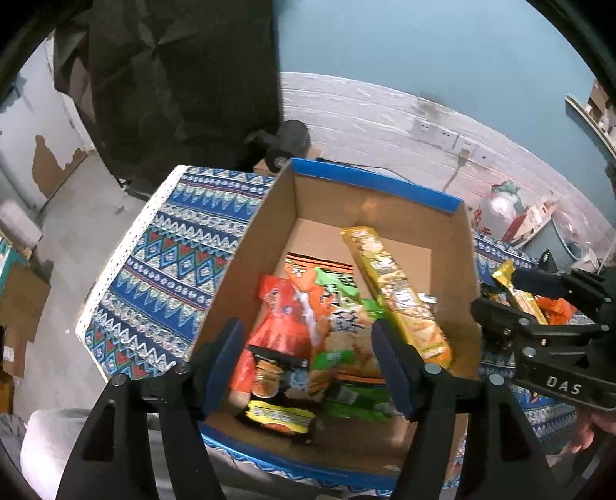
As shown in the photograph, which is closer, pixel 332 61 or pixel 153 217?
pixel 153 217

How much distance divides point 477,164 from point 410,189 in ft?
2.377

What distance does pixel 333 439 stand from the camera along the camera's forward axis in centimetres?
20.6

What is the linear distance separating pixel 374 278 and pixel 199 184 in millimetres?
360

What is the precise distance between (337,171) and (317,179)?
0.031m

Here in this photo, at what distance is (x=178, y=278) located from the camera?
1.055 ft

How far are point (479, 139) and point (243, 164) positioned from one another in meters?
0.851

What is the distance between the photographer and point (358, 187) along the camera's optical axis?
0.281m

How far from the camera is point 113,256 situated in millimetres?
317

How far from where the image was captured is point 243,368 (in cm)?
22.4

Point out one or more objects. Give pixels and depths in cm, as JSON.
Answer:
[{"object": "open cardboard box", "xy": [246, 249], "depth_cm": 22.4}, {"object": "orange-green bag", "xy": [335, 308], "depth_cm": 19.3}, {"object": "long yellow snack pack", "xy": [397, 296], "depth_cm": 22.8}, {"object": "red bag", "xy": [281, 315], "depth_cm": 24.4}, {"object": "black-yellow packet", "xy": [281, 389], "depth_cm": 19.1}]

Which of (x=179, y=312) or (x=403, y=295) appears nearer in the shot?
(x=403, y=295)

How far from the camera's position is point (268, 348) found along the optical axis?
23.2cm

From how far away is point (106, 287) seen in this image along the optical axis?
11.27 inches

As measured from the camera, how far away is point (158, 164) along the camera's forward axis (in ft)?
1.735

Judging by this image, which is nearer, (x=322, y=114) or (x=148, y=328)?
(x=148, y=328)

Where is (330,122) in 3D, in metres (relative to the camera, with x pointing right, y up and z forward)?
(0.092, 0.524, 0.798)

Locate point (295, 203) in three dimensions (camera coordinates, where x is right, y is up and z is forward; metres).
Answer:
(-0.016, 0.080, 0.334)
